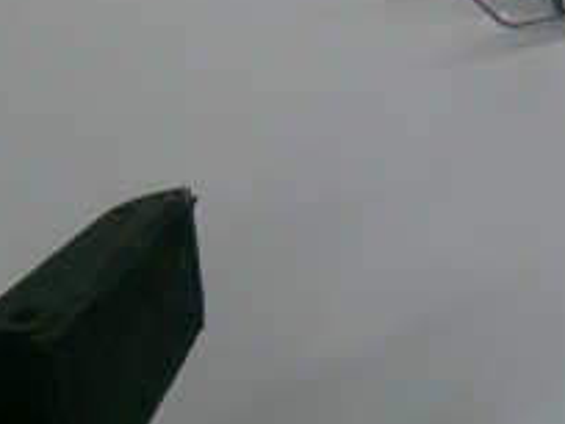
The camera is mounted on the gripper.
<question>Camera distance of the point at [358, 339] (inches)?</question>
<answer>7.4in</answer>
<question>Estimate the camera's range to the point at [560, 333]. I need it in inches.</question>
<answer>7.3in</answer>
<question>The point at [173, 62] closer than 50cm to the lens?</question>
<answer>yes</answer>
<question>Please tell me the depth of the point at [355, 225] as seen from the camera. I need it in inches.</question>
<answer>8.6in</answer>
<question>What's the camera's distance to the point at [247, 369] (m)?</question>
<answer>0.184m</answer>
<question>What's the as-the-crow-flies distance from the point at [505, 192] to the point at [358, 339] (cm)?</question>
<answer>8.7cm</answer>
